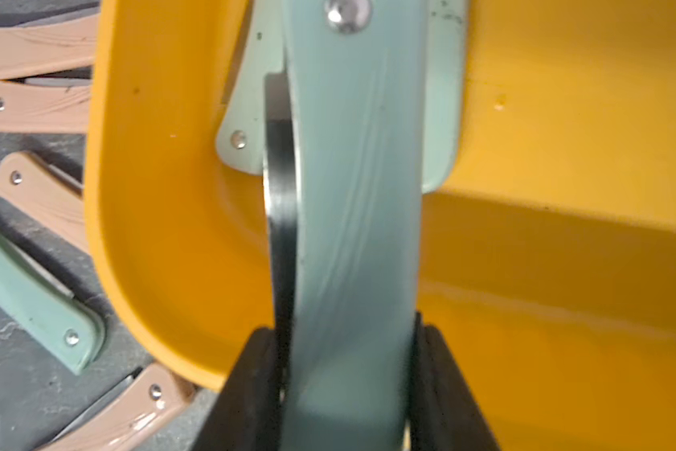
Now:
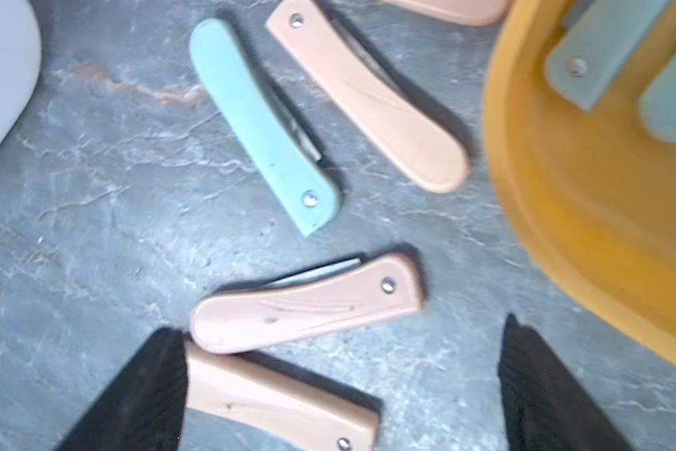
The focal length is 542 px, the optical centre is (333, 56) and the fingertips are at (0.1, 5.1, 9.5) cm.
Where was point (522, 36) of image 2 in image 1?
[111, 155]
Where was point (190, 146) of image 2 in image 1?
out of view
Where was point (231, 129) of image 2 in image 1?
out of view
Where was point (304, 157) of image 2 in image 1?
[58, 300]
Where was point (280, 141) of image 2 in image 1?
[33, 294]
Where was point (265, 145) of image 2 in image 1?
[20, 302]
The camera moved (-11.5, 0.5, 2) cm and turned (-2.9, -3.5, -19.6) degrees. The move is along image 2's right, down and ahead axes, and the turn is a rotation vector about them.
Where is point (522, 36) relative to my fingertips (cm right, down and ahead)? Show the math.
Match in image 1: (111, 155)
Lens distortion: small
Corrected for the turn = (111, 155) rotated by (2.9, 3.5, 19.6) degrees = (134, 53)
Disparity in x = 134 - 522 = -388 px
Pixels from centre = 134 - 333 = -199 px
Depth = (focal length * move right - pixels from centre * move ahead) / disparity = (542 * (-11.5) - (-199) * 2) / (-388) = (-6233 - (-398)) / (-388) = -5835 / (-388) = 15.0 cm
Right of the camera = (x - centre x) * depth / focal length = (522 - 333) * 15.0 / 542 = 5.2 cm
Down from the camera = (y - centre y) * depth / focal length = (36 - 56) * 15.0 / 542 = -0.6 cm
From the fingertips = (right, down, depth) - fingertips = (5.2, -0.6, 15.0) - (0.1, 5.1, 9.5) = (5.1, -5.7, 5.5) cm
Between the fingers? no
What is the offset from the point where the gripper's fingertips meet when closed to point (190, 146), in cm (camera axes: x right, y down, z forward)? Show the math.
Match in image 1: out of view, so can't triangulate
Depth by eye ≈ 24.4 cm
Right of the camera ≈ -6.4 cm
Down from the camera ≈ 3.8 cm
From the fingertips = (right, down, depth) - fingertips = (-6.4, 3.8, 24.4) - (0.1, 5.1, 9.5) = (-6.5, -1.3, 14.9) cm
Between the fingers? no
